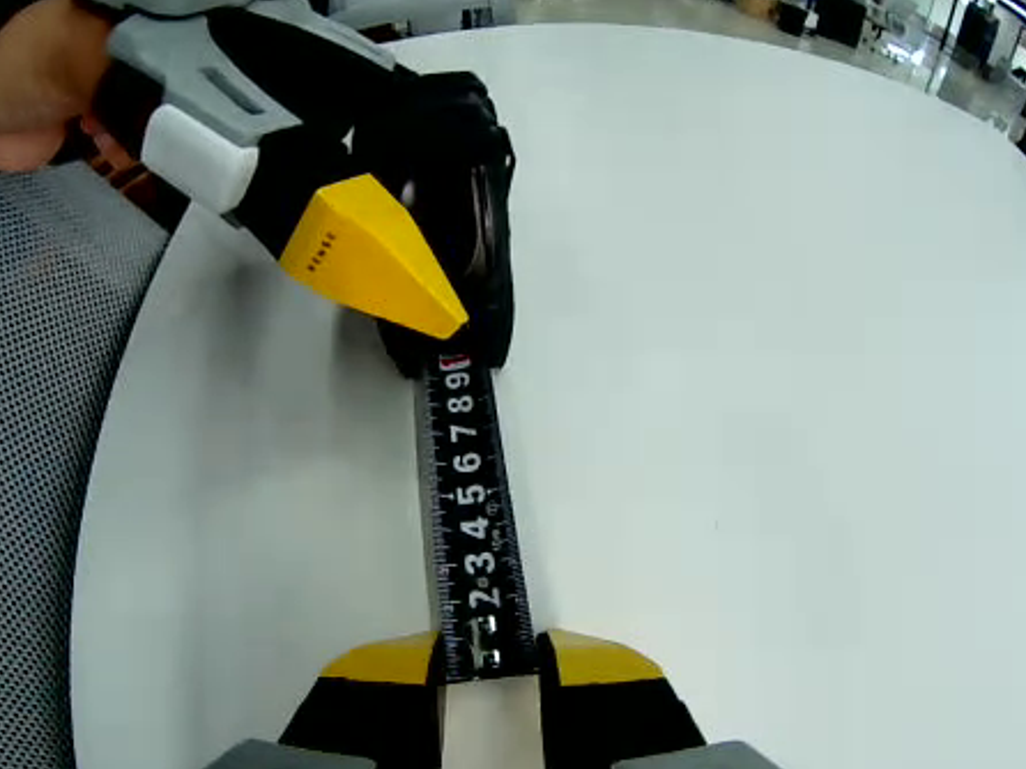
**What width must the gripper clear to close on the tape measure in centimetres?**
Approximately 2.2 cm

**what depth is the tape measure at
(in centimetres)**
Approximately 11.7 cm

